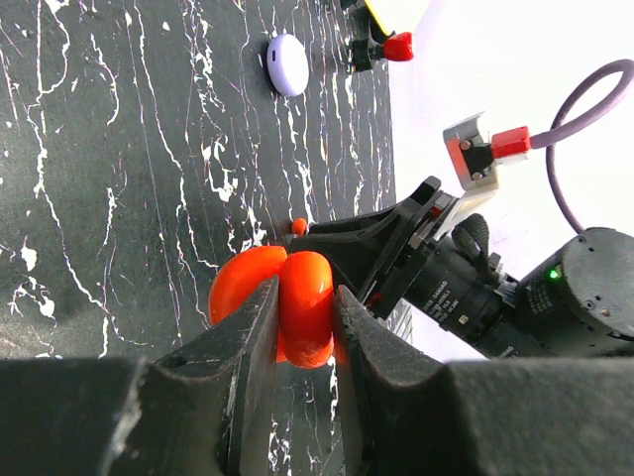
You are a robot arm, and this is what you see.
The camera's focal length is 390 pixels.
<question>please estimate depth for the surface at 316,451
a) 220 mm b) 739 mm c) 403 mm d) 120 mm</question>
<answer>c) 403 mm</answer>
<question>the surface at 571,132 further than 120 mm from cam
a) No b) Yes</question>
<answer>b) Yes</answer>
<question>Report the depth value at the surface at 246,410.
a) 166 mm b) 35 mm c) 76 mm d) 16 mm</question>
<answer>c) 76 mm</answer>
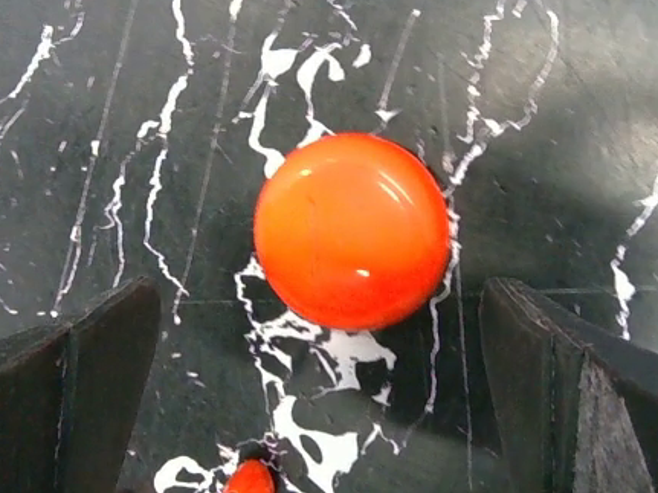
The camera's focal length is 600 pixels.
<question>please estimate depth for the surface at 367,431
a) 365 mm b) 172 mm c) 81 mm d) 775 mm</question>
<answer>b) 172 mm</answer>
<question>the surface at 374,251 further than 90 mm from cam
a) Yes b) No</question>
<answer>a) Yes</answer>
<question>Report the depth value at the surface at 609,104.
a) 136 mm b) 64 mm c) 288 mm</question>
<answer>a) 136 mm</answer>
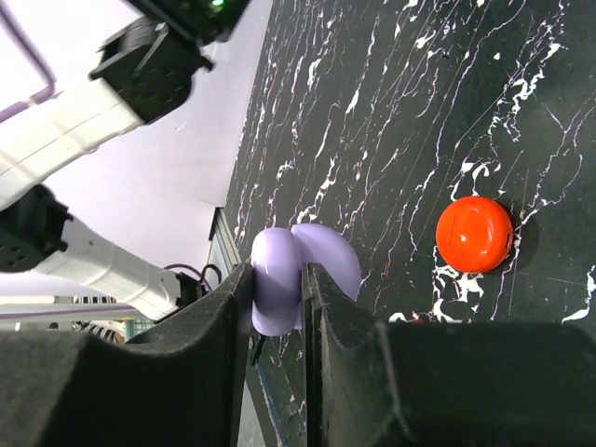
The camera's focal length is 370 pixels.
<question>please estimate depth for the surface at 118,141
a) 717 mm b) 388 mm</question>
<answer>a) 717 mm</answer>
<question>the surface at 33,248 further than 700 mm from cam
a) No b) Yes</question>
<answer>a) No</answer>
<question>Report the depth value at the surface at 131,107.
a) 307 mm b) 143 mm c) 656 mm d) 67 mm</question>
<answer>a) 307 mm</answer>
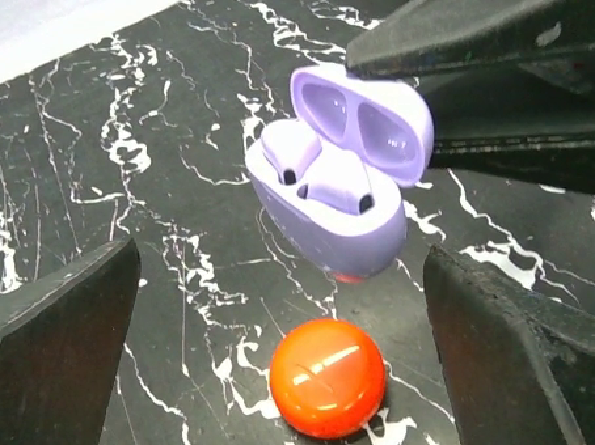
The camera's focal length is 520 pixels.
<question>please estimate depth for the surface at 535,444
a) 86 mm b) 45 mm</question>
<answer>a) 86 mm</answer>
<question>the surface at 488,62 further than 300 mm from cam
a) No b) Yes</question>
<answer>a) No</answer>
<question>Report the depth value at the surface at 337,322.
a) 357 mm b) 230 mm</question>
<answer>b) 230 mm</answer>
